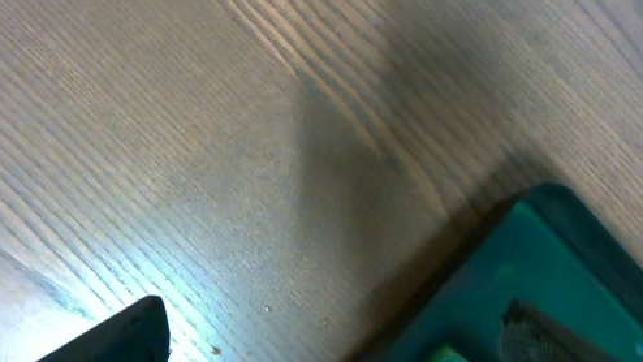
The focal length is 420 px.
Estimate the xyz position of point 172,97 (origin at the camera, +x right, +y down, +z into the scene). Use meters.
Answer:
(-0.092, -0.052, 0.262)

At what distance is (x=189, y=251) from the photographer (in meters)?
0.25

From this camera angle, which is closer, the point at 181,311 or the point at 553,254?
the point at 181,311

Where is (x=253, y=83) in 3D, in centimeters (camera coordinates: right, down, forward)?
(-4.3, -6.2, 27.0)

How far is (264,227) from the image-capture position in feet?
0.86

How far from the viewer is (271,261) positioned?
10.24 inches

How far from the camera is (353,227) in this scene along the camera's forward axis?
270mm

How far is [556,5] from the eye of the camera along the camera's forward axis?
1.014 feet

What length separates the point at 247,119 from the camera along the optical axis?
0.27 meters

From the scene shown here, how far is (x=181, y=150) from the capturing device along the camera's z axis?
26.0 centimetres

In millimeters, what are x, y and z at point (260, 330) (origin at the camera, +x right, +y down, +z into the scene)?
(-36, 89, 255)

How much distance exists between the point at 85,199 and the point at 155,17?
0.12m

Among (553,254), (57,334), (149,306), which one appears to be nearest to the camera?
(149,306)

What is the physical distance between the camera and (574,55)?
1.006 ft

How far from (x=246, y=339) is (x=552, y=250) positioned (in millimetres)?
209

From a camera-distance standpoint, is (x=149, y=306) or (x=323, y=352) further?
(x=323, y=352)

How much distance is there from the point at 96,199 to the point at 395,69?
0.668 feet

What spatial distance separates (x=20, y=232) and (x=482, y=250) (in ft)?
0.91

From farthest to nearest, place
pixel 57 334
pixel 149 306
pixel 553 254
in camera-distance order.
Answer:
pixel 553 254 > pixel 57 334 > pixel 149 306

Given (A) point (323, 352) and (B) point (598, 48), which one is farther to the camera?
(B) point (598, 48)

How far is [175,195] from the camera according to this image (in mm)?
256

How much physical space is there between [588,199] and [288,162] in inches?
8.50

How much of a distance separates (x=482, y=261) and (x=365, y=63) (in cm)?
15.2
